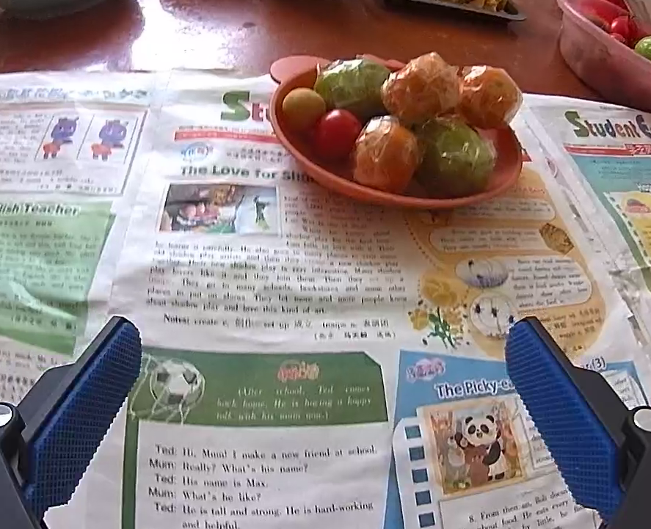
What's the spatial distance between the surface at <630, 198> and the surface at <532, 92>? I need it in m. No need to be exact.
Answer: About 0.14 metres.
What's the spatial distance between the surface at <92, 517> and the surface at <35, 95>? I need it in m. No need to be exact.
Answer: About 0.27 metres.
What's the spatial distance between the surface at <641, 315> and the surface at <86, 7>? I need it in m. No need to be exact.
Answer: About 0.53 metres.
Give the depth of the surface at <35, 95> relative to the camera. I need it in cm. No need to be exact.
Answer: I'd estimate 25 centimetres.
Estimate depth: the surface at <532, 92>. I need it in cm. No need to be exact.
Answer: Approximately 37 centimetres.
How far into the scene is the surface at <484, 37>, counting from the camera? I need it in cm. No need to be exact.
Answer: Depth: 43 centimetres.
